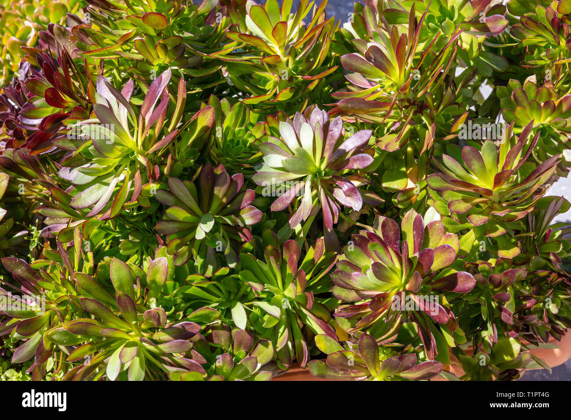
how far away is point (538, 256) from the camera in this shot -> That's 69.1 centimeters.
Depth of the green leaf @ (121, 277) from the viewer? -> The depth is 66.7 centimeters.
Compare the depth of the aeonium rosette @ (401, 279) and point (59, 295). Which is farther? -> Point (59, 295) is the more distant one.
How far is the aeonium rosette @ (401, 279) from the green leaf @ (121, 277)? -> About 30.6 centimeters.
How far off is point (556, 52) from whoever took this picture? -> 73.3 centimeters from the camera.
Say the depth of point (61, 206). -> Roughly 73.7 centimeters from the viewpoint.
